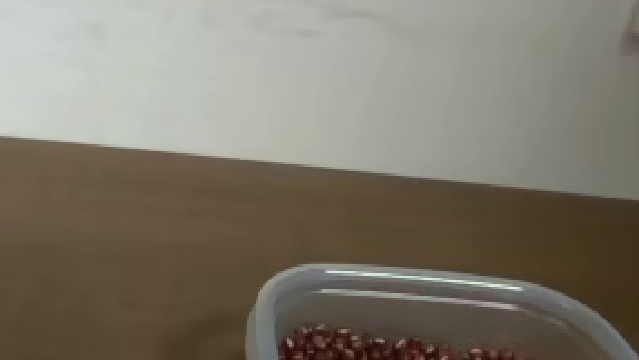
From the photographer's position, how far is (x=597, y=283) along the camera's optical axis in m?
0.539

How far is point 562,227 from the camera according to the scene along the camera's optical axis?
61.2cm

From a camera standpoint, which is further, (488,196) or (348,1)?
(488,196)

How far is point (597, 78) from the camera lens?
0.644 m

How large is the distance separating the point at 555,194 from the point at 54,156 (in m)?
0.433

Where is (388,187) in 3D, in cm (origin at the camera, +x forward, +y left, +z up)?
(62.8, -5.5, -0.8)

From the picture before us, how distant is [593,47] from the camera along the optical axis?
24.85 inches

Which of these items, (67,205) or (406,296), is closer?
(406,296)

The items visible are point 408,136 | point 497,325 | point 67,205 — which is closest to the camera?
point 497,325

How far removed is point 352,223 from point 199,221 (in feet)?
0.385

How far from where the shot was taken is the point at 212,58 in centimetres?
58.9

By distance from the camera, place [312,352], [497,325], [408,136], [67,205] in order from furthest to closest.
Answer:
[408,136] > [67,205] > [497,325] > [312,352]

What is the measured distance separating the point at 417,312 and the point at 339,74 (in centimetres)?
30.2

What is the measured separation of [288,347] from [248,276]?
143 millimetres

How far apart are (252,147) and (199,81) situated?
74mm

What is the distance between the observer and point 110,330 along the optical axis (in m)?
0.383

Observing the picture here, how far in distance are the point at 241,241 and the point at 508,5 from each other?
287 mm

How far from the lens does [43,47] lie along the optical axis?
1.852 feet

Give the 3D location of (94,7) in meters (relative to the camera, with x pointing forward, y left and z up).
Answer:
(0.558, 0.177, 0.136)

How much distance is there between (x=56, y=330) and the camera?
374mm

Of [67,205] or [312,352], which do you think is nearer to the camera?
[312,352]

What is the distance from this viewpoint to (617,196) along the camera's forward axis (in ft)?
2.273

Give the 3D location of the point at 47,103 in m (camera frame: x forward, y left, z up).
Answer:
(0.583, 0.227, 0.065)
